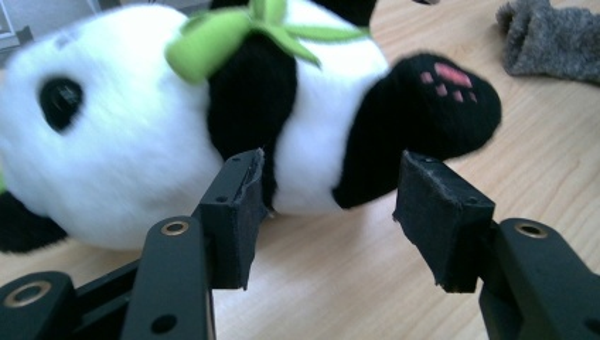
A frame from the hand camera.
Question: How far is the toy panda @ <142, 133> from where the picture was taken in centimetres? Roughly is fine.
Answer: 12cm

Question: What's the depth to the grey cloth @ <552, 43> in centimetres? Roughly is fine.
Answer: 30cm

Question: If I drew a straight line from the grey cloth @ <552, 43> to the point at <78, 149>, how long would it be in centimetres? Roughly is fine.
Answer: 40cm

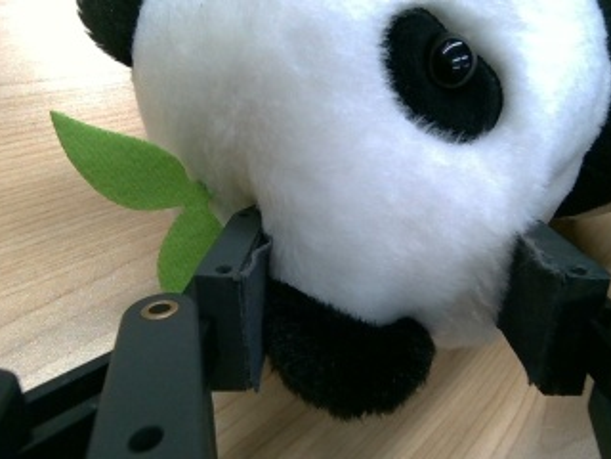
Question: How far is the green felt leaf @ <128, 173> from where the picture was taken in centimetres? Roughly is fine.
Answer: 12cm

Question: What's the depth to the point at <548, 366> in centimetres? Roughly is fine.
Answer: 7cm

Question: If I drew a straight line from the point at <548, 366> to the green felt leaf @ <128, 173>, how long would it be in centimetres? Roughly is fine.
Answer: 11cm

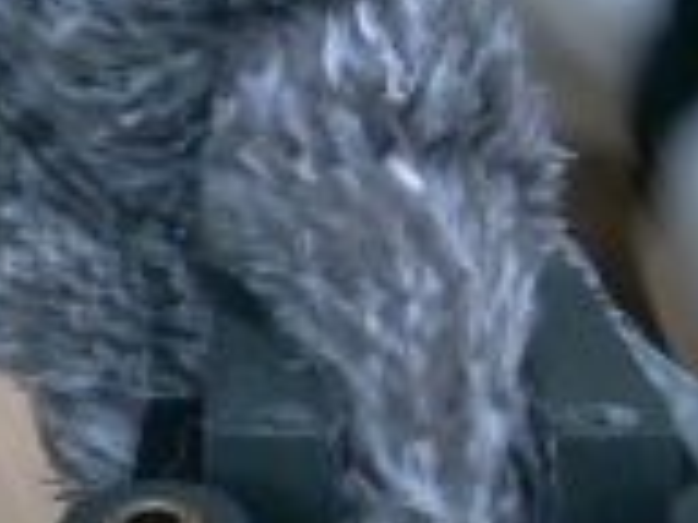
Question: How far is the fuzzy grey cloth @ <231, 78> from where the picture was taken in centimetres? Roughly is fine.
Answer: 9cm

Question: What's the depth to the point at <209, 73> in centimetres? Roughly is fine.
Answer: 9cm

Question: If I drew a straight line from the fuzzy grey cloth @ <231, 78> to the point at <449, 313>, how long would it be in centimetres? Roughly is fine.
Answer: 3cm

